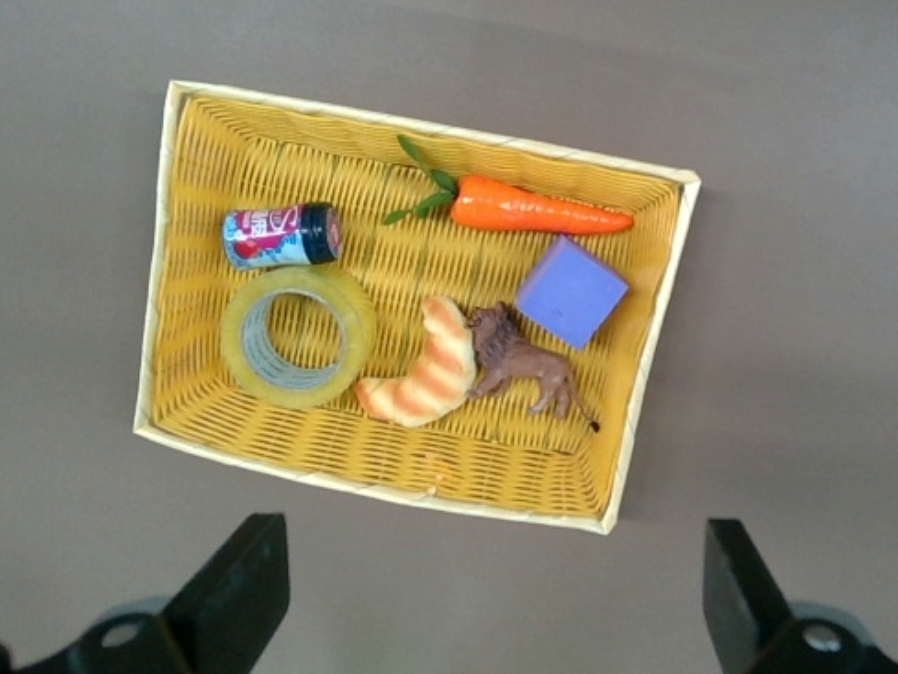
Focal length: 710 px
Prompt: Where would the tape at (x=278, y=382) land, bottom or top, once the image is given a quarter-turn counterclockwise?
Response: Bottom.

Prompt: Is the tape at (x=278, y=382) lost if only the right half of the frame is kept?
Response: Yes.

